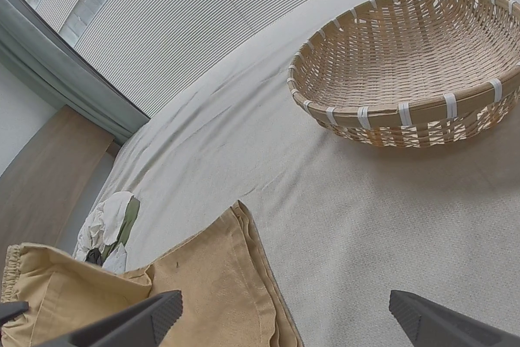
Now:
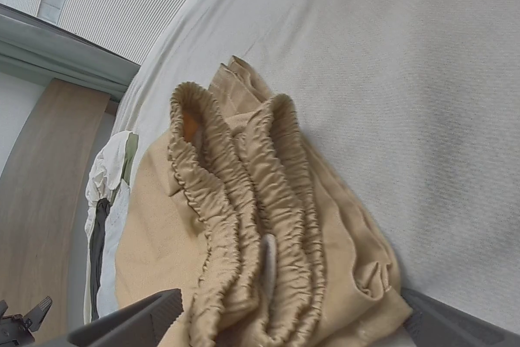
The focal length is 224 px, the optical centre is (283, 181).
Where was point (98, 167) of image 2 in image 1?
[97, 219]
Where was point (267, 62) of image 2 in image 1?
[261, 213]
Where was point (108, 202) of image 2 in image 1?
[99, 254]
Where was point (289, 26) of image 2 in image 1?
[281, 190]
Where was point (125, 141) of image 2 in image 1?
[126, 203]
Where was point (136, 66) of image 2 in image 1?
[145, 118]
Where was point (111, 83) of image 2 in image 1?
[118, 127]
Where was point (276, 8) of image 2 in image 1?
[275, 163]
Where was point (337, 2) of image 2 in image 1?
[314, 189]
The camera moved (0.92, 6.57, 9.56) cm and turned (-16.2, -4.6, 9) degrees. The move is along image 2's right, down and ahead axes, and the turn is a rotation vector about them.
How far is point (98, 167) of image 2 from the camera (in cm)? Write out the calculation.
Match in image 1: (97, 219)
Lens distortion: too large to triangulate
Estimated depth ≈ 48.8 cm
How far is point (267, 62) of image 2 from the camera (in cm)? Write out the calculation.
Match in image 1: (261, 213)
Lens distortion: too large to triangulate
Estimated depth ≈ 17.8 cm
